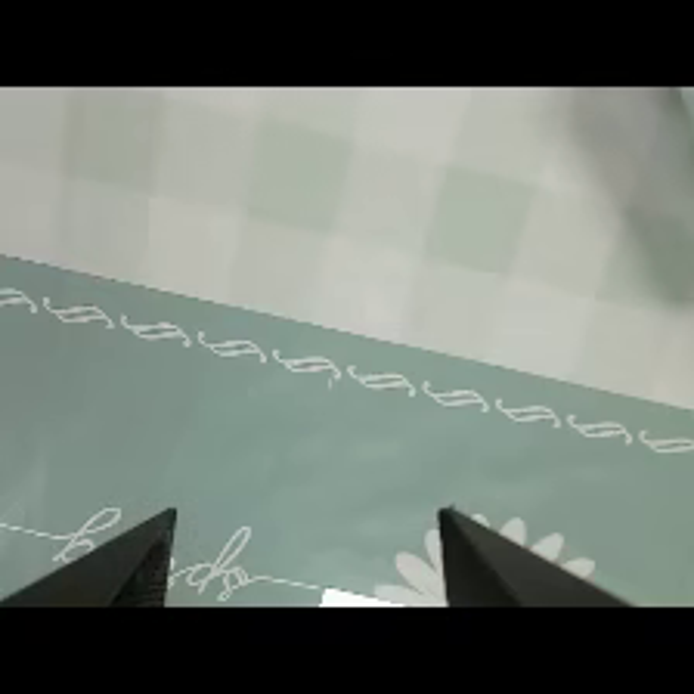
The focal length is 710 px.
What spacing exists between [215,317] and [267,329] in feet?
0.081

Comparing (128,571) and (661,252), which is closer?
(128,571)

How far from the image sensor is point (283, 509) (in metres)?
0.350

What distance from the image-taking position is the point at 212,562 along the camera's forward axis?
0.359 meters

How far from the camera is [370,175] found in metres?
0.308

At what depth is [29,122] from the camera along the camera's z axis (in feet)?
1.000

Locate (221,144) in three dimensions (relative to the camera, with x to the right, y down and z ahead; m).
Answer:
(-0.034, -0.104, 0.306)

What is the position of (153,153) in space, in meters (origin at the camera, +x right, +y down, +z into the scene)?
(-0.064, -0.101, 0.308)

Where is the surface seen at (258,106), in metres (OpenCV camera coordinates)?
(-0.018, -0.119, 0.301)

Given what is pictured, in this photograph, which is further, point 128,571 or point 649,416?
point 649,416

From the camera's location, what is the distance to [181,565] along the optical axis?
1.184ft

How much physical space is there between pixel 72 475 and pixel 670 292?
29.2 centimetres

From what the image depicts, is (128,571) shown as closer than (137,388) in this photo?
Yes

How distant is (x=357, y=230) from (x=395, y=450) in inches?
4.13

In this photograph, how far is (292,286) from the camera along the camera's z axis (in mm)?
322

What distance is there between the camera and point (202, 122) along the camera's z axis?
0.304 meters

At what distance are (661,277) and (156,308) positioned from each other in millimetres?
229

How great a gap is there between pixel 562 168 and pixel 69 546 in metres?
0.292

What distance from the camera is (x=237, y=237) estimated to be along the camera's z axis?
1.036ft

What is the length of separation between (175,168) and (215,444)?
128 mm

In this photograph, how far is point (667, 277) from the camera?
32.1 cm
